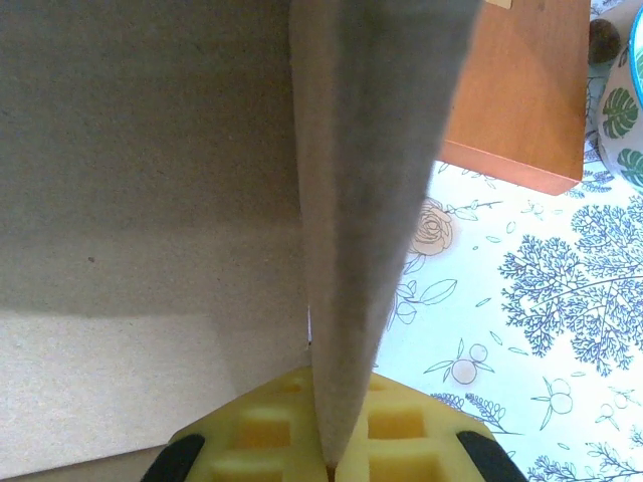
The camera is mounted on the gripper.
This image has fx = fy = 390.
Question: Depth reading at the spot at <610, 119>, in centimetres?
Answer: 18.2 cm

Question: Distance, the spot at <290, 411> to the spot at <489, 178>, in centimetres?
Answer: 17.1 cm

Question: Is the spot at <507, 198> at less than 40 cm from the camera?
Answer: yes

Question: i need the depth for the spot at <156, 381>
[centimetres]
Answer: 14.3 cm

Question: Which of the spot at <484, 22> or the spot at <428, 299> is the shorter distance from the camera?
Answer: the spot at <428, 299>

